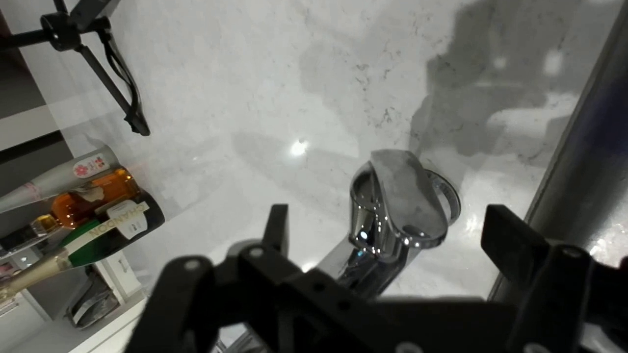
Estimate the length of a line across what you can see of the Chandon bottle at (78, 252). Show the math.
Physical size ~ 6.4 cm
Opposite edges: (68, 235), (85, 265)
Size in the image = sqrt((85 - 68)**2 + (265 - 235)**2) = 34 px
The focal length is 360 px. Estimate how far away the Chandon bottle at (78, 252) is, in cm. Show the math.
Depth = focal length * physical size / size in the image = 360 * 6.4 / 34 = 67.8 cm
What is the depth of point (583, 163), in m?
0.186
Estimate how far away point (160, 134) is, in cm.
57.7
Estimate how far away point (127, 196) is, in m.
0.763
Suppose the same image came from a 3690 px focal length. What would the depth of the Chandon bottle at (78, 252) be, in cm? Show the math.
Depth = focal length * physical size / size in the image = 3690 * 6.4 / 34 = 694.6 cm
